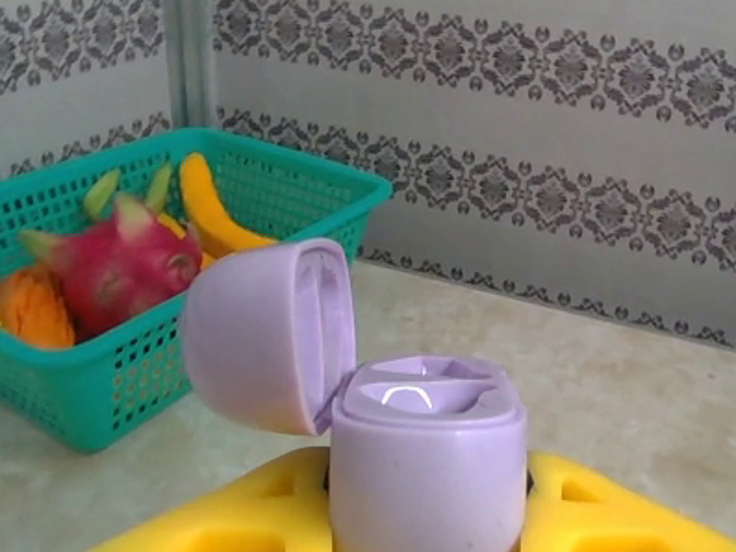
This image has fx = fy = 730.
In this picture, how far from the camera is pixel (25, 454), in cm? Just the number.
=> 49.6
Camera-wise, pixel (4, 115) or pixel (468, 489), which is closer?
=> pixel (468, 489)
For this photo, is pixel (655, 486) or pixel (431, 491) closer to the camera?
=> pixel (431, 491)
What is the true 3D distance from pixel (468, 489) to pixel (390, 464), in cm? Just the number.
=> 0.8
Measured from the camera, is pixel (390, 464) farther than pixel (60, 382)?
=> no
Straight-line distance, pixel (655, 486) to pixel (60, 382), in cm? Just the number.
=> 37.6
